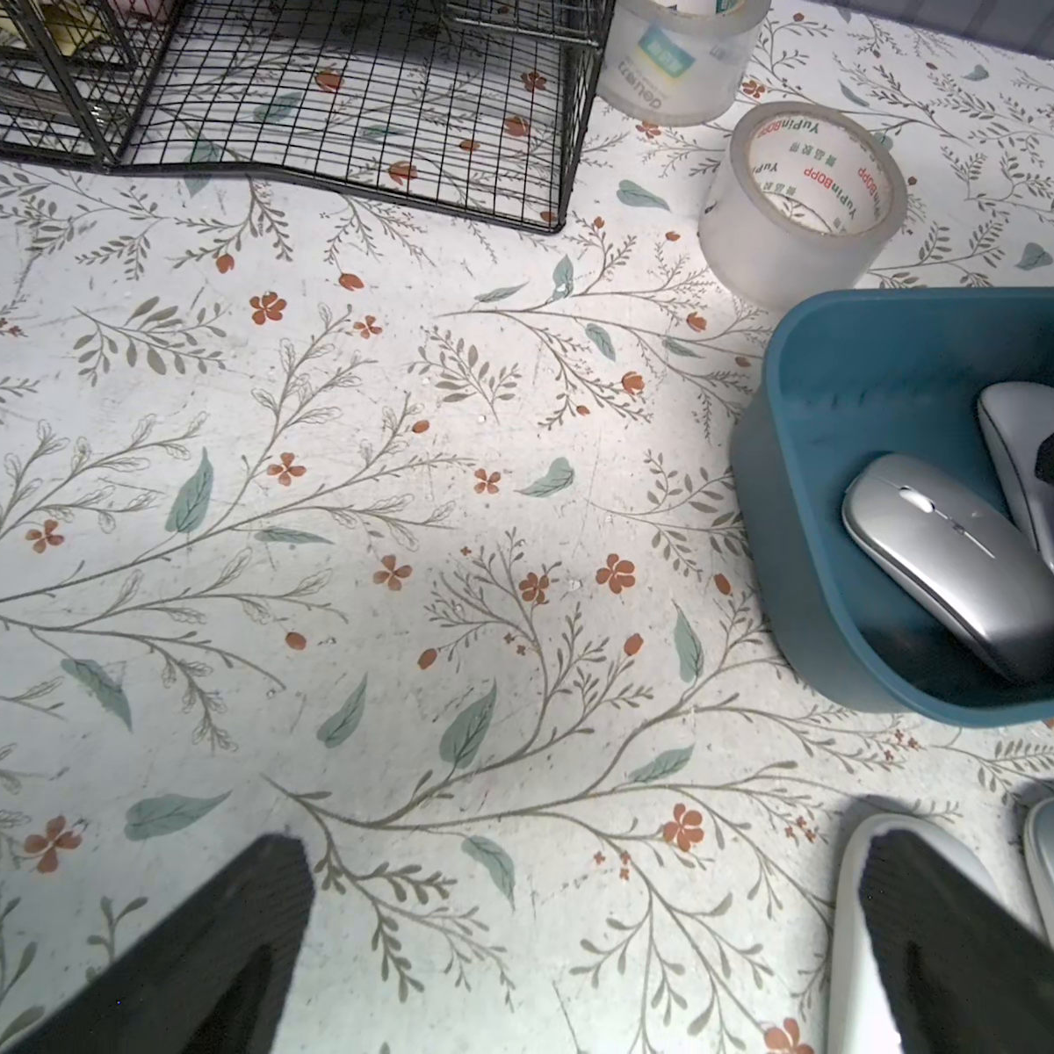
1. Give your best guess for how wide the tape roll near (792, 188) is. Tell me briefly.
Approximately 8.8 centimeters.
